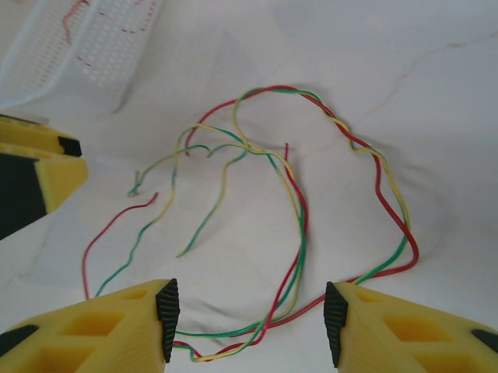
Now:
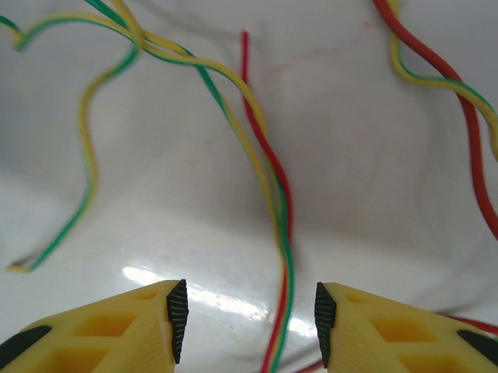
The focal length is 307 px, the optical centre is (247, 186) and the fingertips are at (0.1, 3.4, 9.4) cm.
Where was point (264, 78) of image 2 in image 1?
[294, 159]
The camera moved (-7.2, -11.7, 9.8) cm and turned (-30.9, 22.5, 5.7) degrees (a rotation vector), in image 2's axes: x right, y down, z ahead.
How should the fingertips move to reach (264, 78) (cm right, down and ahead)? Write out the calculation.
In image 1: (294, 159)
Lens distortion: small
Without the rotation = (294, 159) rotated by (30.9, -22.5, -5.7) degrees = (151, -41)
Disparity in y = -41 - 78 = -119 px
Pixels from centre = -41 - 186 = -227 px
Depth = (focal length · move down - pixels from centre · move ahead) / disparity = (307 · (-11.7) - (-227) · 9.8) / (-119) = (-3591.9 - (-2224.6)) / (-119) = -1367.3 / (-119) = 11.5 cm
Right of the camera = (x - centre x) · depth / focal length = (264 - 247) · 11.5 / 307 = 0.6 cm
Down from the camera = (y - centre y) · depth / focal length = (78 - 186) · 11.5 / 307 = -4.0 cm
Offset = (right, down, depth) - fingertips = (0.6, -4.0, 11.5) - (0.1, 3.4, 9.4) = (0.5, -7.4, 2.1) cm
Between the fingers? no
